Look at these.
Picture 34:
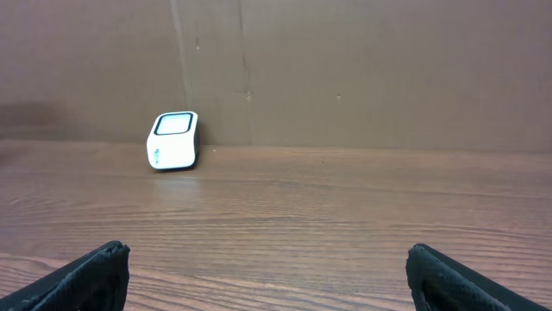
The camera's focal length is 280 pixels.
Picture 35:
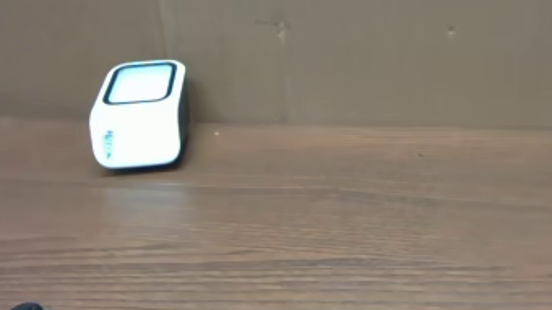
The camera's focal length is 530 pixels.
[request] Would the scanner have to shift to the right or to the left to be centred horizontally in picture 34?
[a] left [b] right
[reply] b
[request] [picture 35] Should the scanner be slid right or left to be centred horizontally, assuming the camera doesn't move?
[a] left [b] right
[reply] b
